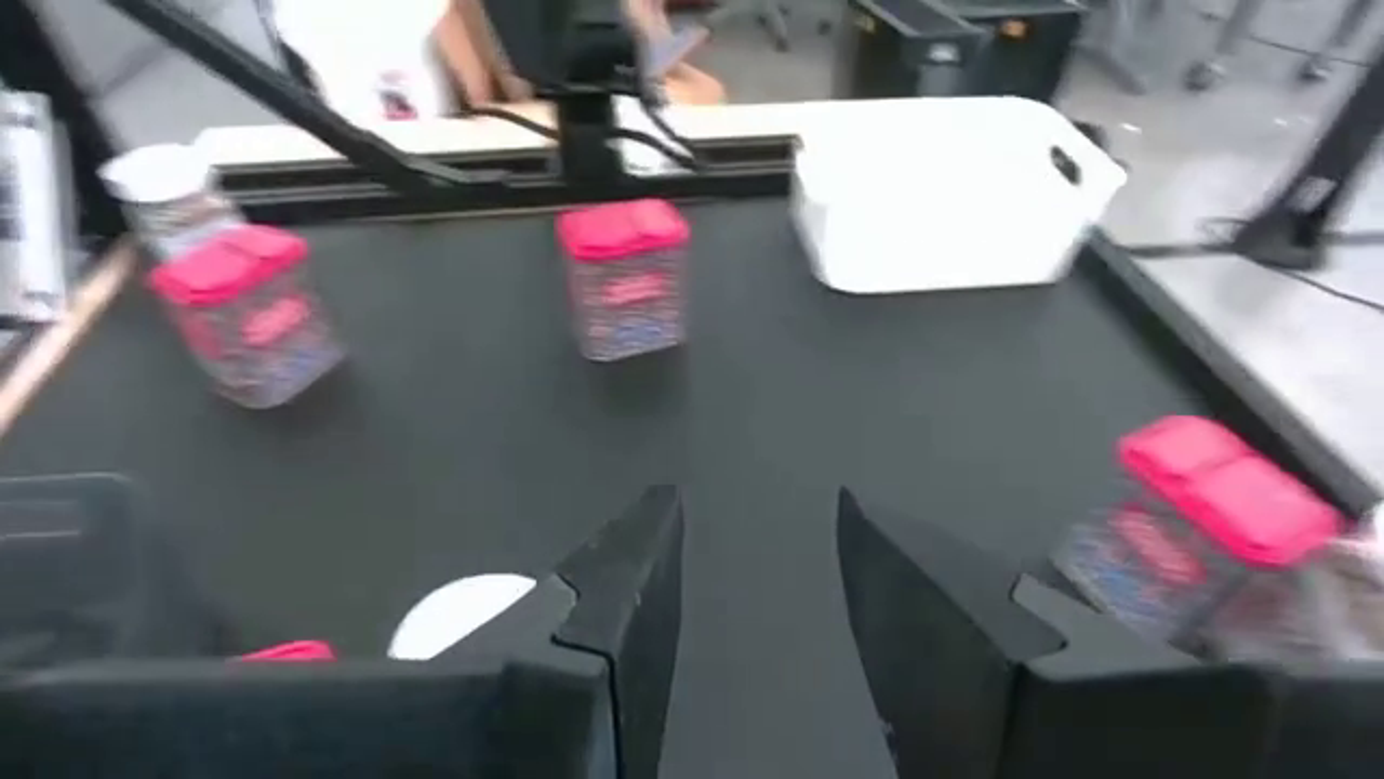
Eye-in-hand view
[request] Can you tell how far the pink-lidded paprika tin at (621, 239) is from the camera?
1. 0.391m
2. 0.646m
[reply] 1
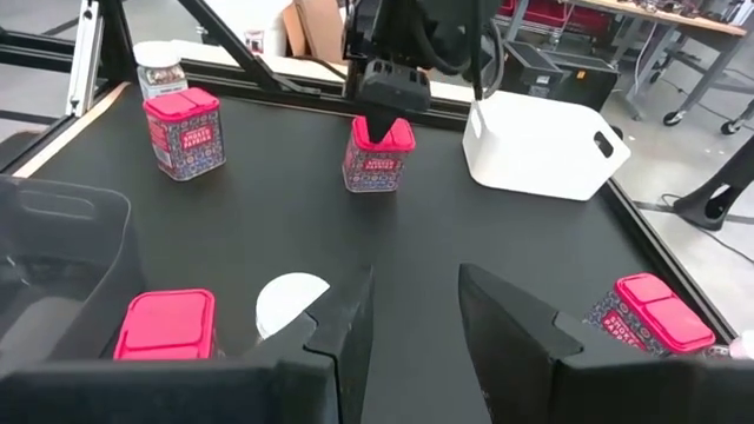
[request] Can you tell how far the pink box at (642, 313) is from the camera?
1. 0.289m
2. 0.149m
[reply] 1
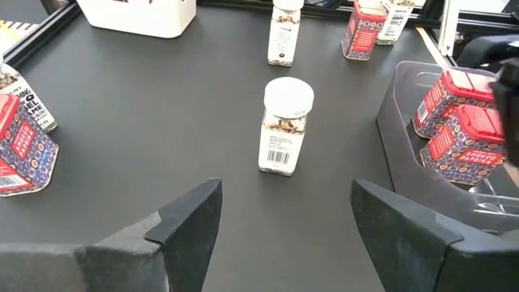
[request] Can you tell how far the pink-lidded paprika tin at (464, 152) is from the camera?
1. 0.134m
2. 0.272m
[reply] 2
